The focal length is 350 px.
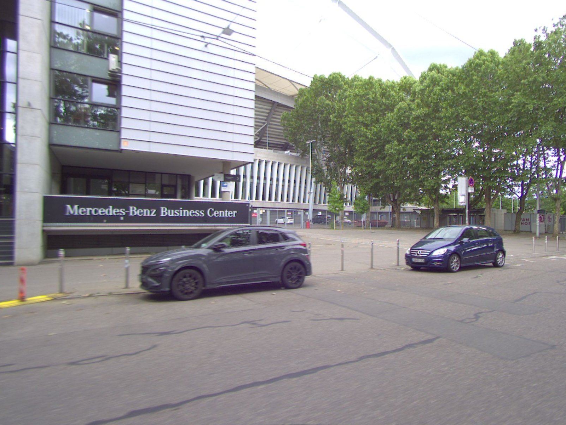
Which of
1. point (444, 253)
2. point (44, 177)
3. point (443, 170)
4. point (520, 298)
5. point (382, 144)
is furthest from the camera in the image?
point (382, 144)

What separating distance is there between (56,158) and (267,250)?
594 inches

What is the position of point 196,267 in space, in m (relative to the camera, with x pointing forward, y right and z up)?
(7.82, -1.90, -1.17)

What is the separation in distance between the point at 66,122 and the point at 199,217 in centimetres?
633

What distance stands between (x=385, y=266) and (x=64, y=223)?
39.6 ft

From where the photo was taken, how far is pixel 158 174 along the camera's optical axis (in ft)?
79.3

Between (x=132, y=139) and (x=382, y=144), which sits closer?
(x=132, y=139)

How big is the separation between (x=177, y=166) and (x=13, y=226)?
26.1 ft

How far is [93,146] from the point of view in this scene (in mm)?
15029

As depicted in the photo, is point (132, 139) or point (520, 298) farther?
point (132, 139)

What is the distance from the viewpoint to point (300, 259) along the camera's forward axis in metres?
8.90

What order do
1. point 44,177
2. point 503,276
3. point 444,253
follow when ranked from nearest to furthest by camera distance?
1. point 503,276
2. point 444,253
3. point 44,177

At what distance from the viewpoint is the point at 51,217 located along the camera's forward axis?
13346mm

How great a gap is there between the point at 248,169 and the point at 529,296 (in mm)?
61917

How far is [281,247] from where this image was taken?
8.63 meters

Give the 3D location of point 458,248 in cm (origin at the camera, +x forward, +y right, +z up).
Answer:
(1168, 607, -117)

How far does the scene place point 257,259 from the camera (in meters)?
8.31

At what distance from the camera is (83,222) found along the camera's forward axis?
13.8 meters

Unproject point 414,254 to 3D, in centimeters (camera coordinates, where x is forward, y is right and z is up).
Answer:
(1184, 457, -141)

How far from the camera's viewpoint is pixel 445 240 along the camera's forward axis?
38.3 feet

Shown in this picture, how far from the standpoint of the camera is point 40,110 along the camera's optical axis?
12.9m

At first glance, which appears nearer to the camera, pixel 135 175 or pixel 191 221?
pixel 191 221

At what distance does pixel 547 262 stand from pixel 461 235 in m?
4.28
